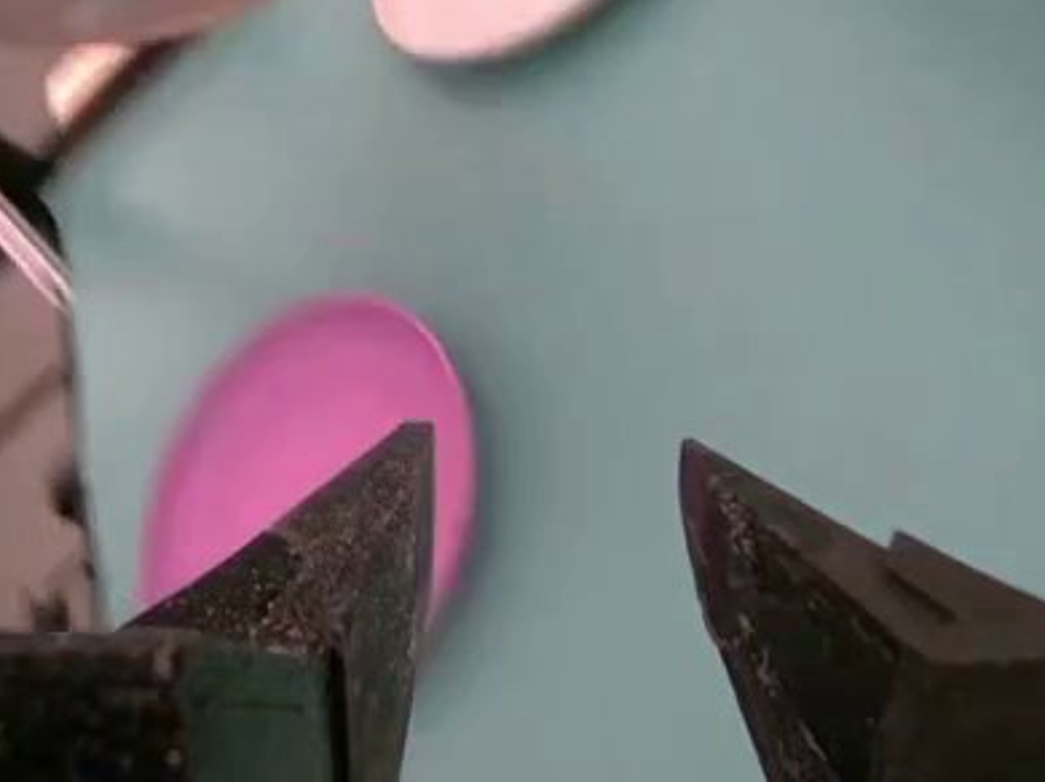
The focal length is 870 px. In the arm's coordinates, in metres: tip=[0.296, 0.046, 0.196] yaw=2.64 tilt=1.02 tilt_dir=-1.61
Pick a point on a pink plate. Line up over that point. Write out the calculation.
Pink plate: at (341, 376)
Spot straight below the gripper: (908, 642)
Offset right in the picture ≈ -0.227 m
Offset up in the picture ≈ 0.139 m
Picture right, in the arm's axes = (cos(yaw), sin(yaw)) = (cos(2.64), sin(2.64)) = (-0.877, 0.481)
Picture up, in the arm's axes = (-sin(yaw), cos(yaw)) = (-0.481, -0.877)
Move = offset right · picture right + offset up · picture up = -0.227 · (-0.877, 0.481) + 0.139 · (-0.481, -0.877) = (0.132, -0.231) m
New position = tip + move = (0.296, 0.046) + (0.132, -0.231) = (0.428, -0.185) m
Length of the move = √(0.132² + (-0.231)²) = 0.266 m
Lined up to begin with (within 0.02 m)? 0.266 ≥ 0.02, so no
